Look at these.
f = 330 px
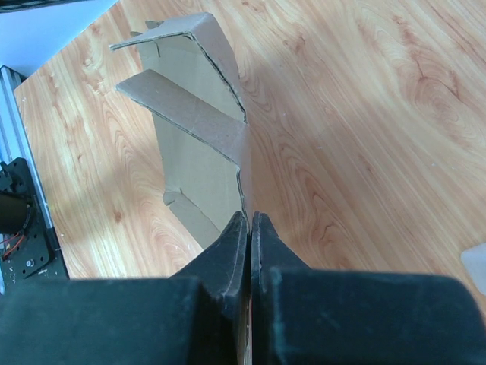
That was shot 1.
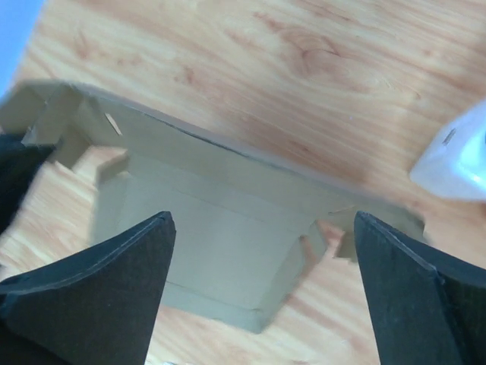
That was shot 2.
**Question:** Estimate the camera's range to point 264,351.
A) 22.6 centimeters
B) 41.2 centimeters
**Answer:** B) 41.2 centimeters

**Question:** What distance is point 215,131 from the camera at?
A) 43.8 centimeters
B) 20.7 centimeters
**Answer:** A) 43.8 centimeters

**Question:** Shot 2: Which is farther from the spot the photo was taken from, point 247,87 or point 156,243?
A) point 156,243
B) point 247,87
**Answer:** B) point 247,87

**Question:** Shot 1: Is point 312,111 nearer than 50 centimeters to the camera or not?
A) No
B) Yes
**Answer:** B) Yes

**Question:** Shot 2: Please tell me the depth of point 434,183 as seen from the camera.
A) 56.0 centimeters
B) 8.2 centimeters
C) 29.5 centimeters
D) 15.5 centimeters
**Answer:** C) 29.5 centimeters

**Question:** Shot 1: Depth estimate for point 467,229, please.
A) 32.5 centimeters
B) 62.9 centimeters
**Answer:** A) 32.5 centimeters

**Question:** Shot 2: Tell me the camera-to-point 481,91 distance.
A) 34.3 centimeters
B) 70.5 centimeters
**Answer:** A) 34.3 centimeters

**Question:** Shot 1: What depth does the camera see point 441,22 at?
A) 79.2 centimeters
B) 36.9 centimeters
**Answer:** B) 36.9 centimeters

